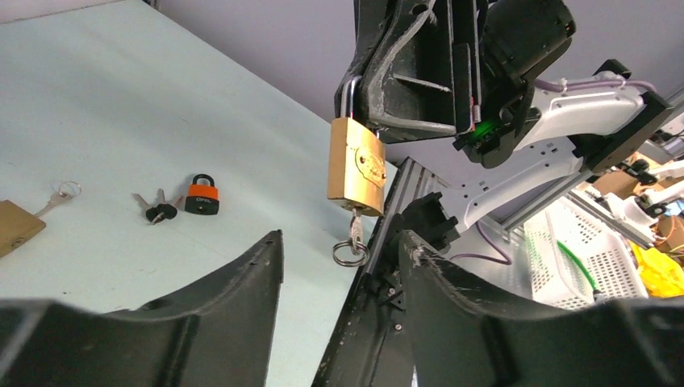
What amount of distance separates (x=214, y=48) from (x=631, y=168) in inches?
50.42

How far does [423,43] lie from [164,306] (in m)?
0.18

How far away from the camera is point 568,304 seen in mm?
669

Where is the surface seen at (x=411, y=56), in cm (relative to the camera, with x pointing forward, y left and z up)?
(18.1, -3.5, 7.2)

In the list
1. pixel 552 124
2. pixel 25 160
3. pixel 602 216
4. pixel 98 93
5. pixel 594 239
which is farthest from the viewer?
pixel 602 216

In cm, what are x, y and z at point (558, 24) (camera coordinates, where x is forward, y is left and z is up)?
(23.6, -14.7, 11.6)

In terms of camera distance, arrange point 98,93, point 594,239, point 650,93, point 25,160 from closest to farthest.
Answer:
point 650,93, point 25,160, point 98,93, point 594,239

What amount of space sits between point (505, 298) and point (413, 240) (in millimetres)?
54

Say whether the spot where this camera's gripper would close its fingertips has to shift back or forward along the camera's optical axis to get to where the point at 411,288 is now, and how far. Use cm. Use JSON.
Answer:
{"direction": "back", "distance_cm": 3.8}

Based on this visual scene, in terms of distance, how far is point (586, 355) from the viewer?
3.7 cm

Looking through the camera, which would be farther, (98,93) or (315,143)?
(315,143)

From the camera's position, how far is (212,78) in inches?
28.06

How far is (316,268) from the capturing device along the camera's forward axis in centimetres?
54.1

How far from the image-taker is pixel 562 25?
23.5 cm

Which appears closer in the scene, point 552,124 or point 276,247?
point 276,247

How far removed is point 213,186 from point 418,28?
43.2 centimetres

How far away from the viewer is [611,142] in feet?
1.40

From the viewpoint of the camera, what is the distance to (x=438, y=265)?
10.0 cm

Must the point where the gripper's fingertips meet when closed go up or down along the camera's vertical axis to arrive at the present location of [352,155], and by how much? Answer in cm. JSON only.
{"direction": "up", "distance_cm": 3.3}

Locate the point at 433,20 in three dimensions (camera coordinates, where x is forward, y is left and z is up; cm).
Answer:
(18.4, -4.7, 9.2)

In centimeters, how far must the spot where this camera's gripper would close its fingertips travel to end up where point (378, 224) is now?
52.0

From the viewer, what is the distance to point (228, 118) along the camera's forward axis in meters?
0.66

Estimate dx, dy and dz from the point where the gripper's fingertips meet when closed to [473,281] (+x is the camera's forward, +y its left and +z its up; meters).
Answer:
(-0.061, -0.034, -0.003)

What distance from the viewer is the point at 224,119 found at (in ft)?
2.15

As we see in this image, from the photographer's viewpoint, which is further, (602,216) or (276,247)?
(602,216)

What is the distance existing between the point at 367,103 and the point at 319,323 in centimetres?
41.6

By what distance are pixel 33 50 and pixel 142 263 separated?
422 mm
